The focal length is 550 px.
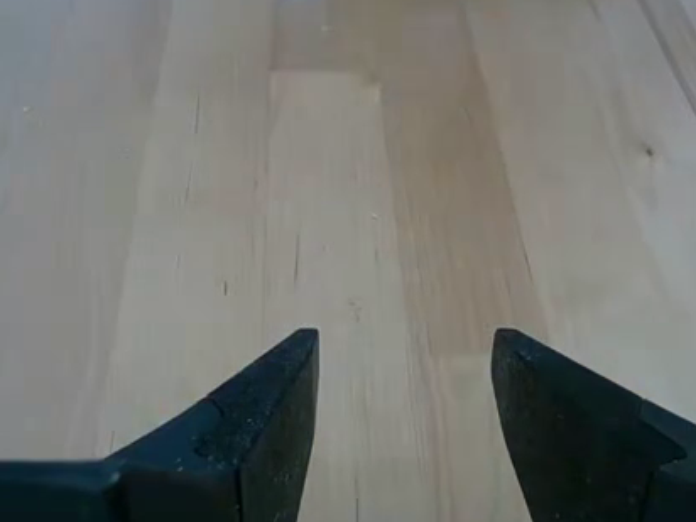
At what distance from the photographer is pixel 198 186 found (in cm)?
20.3

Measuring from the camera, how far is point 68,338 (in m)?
0.171

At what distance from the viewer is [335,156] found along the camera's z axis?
21.4cm

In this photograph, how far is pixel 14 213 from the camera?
192mm

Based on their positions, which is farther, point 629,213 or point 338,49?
point 338,49

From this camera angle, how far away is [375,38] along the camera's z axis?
0.251m

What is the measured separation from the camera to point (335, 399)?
0.547 feet

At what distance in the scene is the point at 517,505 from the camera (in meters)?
0.155

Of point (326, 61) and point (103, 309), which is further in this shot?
point (326, 61)

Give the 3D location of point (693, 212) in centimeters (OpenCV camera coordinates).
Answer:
(13.6, -1.9, 21.3)

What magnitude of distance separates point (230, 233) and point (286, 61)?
9.1 cm

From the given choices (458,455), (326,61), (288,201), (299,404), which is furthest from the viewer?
(326,61)

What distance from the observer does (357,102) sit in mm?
230

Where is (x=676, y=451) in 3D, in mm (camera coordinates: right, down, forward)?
(37, 21, 60)

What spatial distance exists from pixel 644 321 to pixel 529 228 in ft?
0.165

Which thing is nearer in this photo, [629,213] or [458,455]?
[458,455]

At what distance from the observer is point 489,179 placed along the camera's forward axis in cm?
21.3

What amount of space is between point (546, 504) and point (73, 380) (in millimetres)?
139

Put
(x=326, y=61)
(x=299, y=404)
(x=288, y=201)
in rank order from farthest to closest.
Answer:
1. (x=326, y=61)
2. (x=288, y=201)
3. (x=299, y=404)

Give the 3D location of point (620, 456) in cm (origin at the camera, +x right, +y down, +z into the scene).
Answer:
(3.2, 2.3, 6.3)

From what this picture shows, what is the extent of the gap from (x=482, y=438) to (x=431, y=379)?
0.023 meters

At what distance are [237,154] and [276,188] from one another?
0.022m

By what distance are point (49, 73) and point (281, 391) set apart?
0.211 meters
